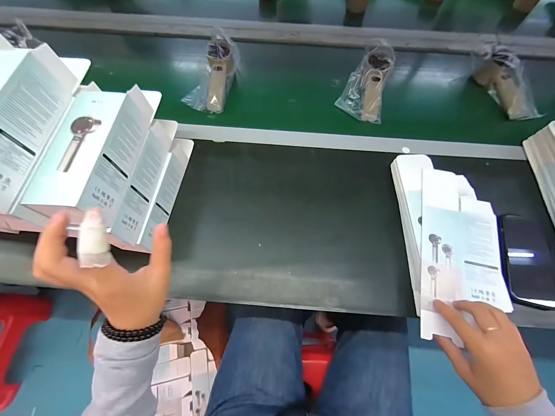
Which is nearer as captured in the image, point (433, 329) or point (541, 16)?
point (433, 329)

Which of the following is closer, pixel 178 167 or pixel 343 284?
pixel 343 284

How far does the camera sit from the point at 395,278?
1.295 feet

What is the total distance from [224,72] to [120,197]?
382 mm

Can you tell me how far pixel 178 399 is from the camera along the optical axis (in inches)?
34.66

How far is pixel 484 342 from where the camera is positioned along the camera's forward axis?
289 millimetres

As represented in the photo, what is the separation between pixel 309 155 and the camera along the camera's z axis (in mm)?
494

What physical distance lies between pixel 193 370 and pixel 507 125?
1181mm

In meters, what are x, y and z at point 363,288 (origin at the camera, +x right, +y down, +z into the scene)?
(0.137, 0.129, 0.396)

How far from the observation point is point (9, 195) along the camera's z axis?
0.797 ft

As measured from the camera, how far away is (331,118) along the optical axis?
0.804m

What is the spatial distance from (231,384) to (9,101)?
509 mm

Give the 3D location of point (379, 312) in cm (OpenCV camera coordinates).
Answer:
(15.3, 15.8, 37.6)

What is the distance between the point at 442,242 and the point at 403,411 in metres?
0.334

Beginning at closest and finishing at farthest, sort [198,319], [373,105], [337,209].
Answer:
[337,209]
[373,105]
[198,319]

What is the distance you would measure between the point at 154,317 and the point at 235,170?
295mm

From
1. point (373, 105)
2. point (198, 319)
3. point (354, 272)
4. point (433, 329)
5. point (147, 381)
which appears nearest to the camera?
point (147, 381)

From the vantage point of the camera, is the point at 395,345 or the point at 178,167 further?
the point at 395,345

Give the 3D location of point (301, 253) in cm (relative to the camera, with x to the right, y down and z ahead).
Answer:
(4.3, 7.9, 43.7)

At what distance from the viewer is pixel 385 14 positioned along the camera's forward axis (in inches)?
36.22

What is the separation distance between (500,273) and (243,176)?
17.39 inches

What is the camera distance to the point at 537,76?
705 mm

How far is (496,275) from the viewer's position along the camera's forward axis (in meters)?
0.368
